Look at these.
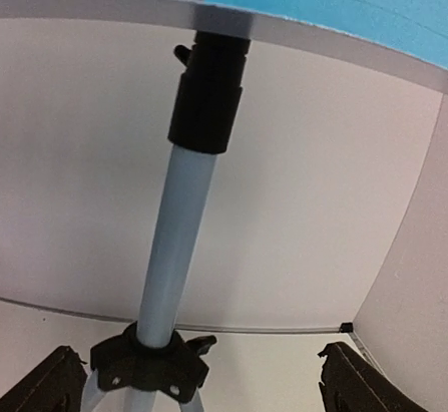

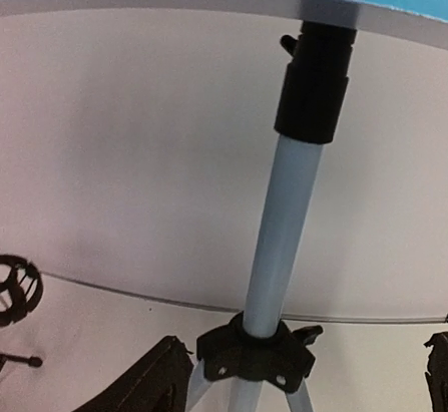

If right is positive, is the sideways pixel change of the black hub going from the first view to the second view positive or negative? positive
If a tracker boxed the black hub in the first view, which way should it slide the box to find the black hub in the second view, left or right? right
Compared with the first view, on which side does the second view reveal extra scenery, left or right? left
